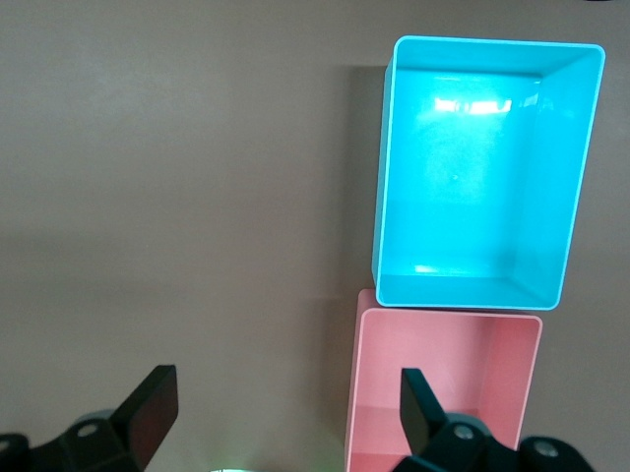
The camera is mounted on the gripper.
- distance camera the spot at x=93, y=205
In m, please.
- Roughly 0.547 meters
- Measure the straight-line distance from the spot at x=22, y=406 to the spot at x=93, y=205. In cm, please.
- Roughly 36.6 centimeters
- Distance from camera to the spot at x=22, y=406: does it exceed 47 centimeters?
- Yes
